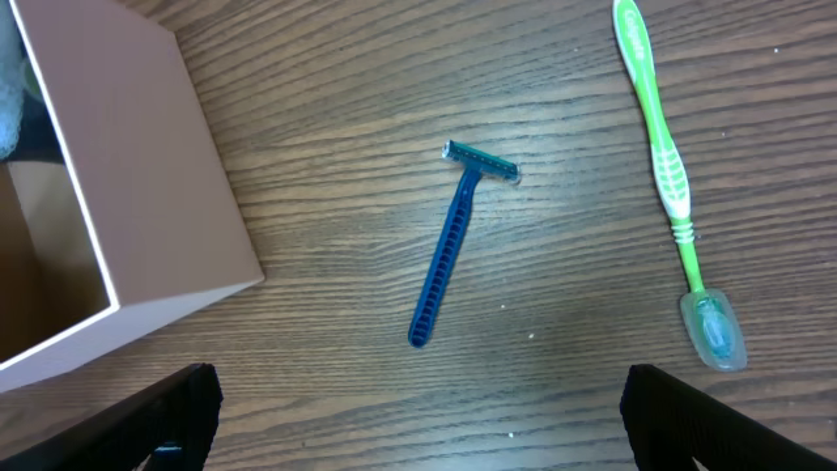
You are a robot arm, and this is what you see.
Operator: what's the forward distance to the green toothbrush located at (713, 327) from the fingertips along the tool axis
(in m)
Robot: About 0.084 m.
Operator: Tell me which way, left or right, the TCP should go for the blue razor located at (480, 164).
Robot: Should be right.
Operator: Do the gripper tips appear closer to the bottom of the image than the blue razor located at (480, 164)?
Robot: Yes.
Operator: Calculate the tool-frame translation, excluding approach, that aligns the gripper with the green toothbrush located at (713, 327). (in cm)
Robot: It's 13.4 cm right and 4.6 cm down.
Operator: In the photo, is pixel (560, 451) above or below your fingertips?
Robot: Pixel (560, 451) appears below the fingertips in the photo.
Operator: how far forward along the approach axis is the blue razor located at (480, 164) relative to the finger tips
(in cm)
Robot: 15.2 cm or so.
